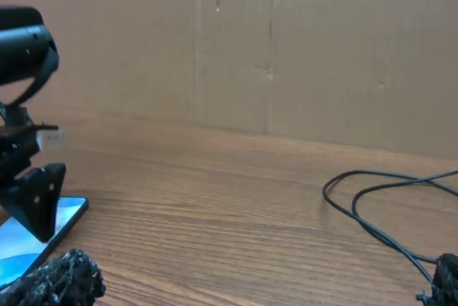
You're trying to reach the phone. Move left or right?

Left

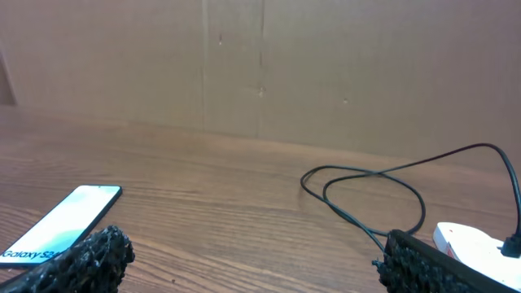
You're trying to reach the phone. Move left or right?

Left

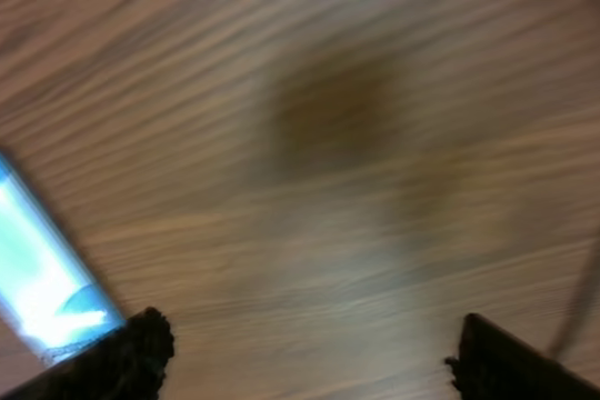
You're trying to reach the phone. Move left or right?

Left

